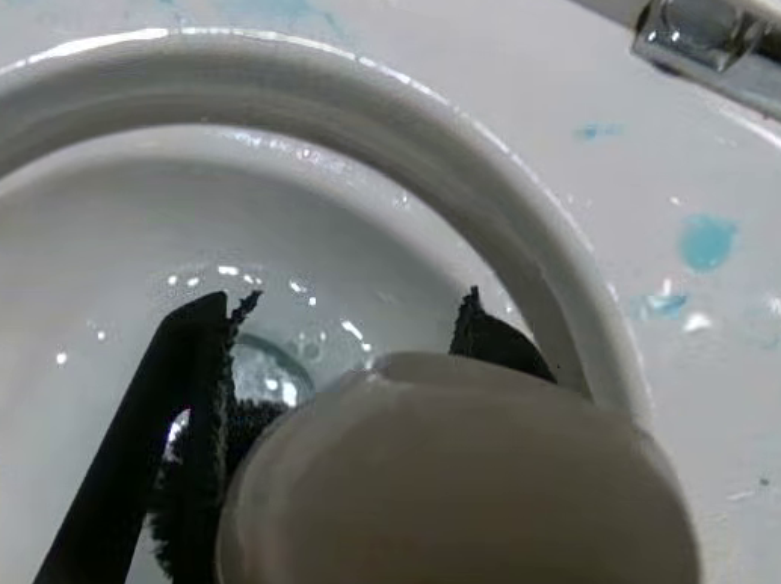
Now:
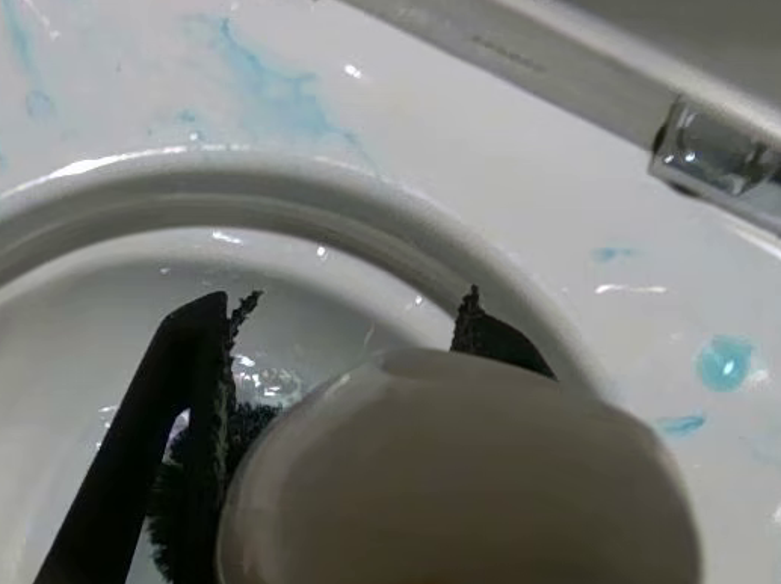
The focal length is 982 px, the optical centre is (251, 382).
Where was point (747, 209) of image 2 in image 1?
[730, 86]
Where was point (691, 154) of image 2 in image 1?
[675, 31]
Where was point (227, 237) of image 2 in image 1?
[211, 134]
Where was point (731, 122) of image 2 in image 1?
out of view
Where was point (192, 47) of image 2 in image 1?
out of view
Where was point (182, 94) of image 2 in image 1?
out of view
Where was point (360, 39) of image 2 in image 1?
out of view
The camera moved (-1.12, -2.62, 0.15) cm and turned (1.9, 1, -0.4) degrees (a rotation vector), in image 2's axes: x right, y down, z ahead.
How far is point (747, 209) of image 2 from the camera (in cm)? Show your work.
Match in image 1: (730, 86)
Lens distortion: small
Without the rotation = (730, 86) rotated by (-1.9, -1, 0.4) degrees = (707, 127)
Parallax in y = 127 − 209 = -82 px
Pixels from centre = 127 − 382 = -255 px
Depth = (focal length × move down − pixels from centre × move ahead) ÷ parallax = (982 × (-2.62) − (-255) × 0.15) ÷ (-82) = (-2572.84 − (-38.25)) ÷ (-82) = -2534.59 ÷ (-82) = 30.9 cm
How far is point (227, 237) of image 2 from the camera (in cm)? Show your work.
Match in image 1: (211, 134)
Lens distortion: small
Without the rotation = (211, 134) rotated by (-1.9, -1, 0.4) degrees = (196, 168)
Parallax in y = 168 − 237 = -69 px
Pixels from centre = 168 − 382 = -214 px
Depth = (focal length × move down − pixels from centre × move ahead) ÷ parallax = (982 × (-2.62) − (-214) × 0.15) ÷ (-69) = (-2572.84 − (-32.1)) ÷ (-69) = -2540.74 ÷ (-69) = 36.8 cm
